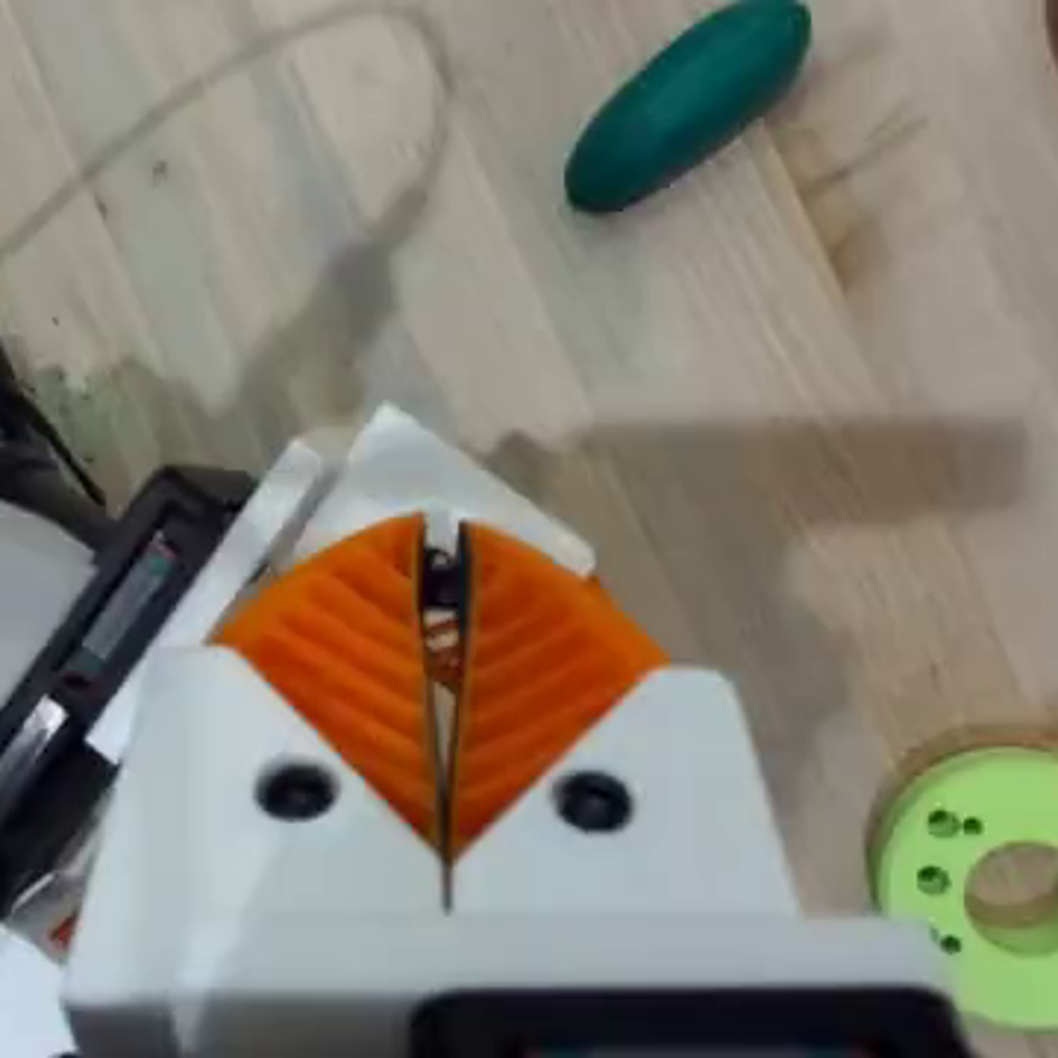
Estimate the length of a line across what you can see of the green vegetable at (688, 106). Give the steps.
True span ~ 3.6 cm
Opposite edges: (649, 59), (722, 147)
Span in the image = sqrt((722 - 649)**2 + (147 - 59)**2) = 114 px
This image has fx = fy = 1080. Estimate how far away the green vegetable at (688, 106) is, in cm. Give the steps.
Distance from the camera = focal length * true span / span in the image = 1080 * 3.6 / 114 = 34.1 cm
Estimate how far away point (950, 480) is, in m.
0.36
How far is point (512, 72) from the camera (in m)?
0.38
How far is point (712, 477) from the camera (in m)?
0.37
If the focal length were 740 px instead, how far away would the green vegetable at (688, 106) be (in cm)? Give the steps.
Distance from the camera = focal length * true span / span in the image = 740 * 3.6 / 114 = 23.4 cm
